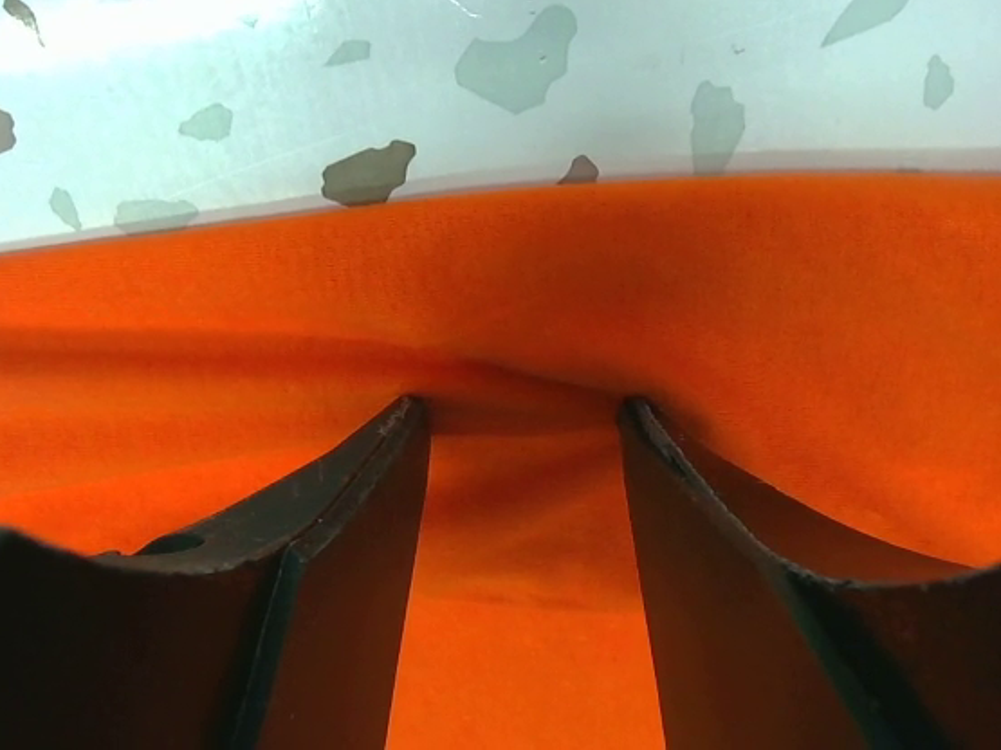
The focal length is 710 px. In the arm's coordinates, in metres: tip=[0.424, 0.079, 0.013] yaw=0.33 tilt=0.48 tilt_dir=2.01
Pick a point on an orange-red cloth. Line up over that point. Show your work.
Orange-red cloth: pixel (872, 339)
Spot straight below the gripper: (521, 413)
Error right in the picture ≈ 0.068 m
Error up in the picture ≈ 0.019 m
Picture right, in the arm's axes = (cos(yaw), sin(yaw)) = (cos(0.33), sin(0.33)) = (0.946, 0.324)
Picture up, in the arm's axes = (-sin(yaw), cos(yaw)) = (-0.324, 0.946)
Move = error right × picture right + error up × picture up = 0.068 × (0.946, 0.324) + 0.019 × (-0.324, 0.946) = (0.058, 0.040) m
Goal = tip + move = (0.424, 0.079) + (0.058, 0.040) = (0.482, 0.119) m
Length of the move = √(0.058² + 0.040²) = 0.070 m
Already lined up (within 0.02 m)? 0.070 ≥ 0.02, so no
